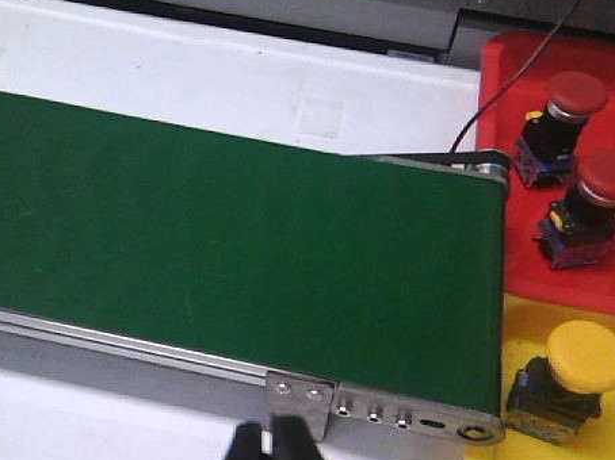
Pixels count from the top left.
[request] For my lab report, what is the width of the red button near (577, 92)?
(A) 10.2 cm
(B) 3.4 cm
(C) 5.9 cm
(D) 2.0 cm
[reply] (B) 3.4 cm
